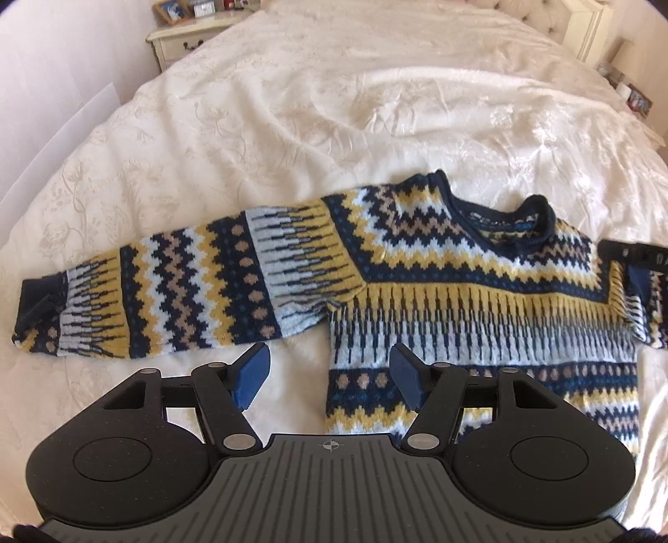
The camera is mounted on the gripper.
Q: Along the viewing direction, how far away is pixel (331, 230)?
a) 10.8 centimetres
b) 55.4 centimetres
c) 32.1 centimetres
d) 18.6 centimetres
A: c)
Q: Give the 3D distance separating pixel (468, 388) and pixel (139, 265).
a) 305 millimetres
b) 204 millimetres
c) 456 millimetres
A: a)
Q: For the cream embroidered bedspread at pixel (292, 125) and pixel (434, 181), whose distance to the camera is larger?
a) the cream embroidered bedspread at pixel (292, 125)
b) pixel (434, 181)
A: a)
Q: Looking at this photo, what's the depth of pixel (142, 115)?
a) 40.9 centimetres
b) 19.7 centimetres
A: a)
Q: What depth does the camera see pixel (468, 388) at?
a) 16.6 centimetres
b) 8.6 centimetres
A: b)
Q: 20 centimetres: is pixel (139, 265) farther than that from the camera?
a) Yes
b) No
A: a)
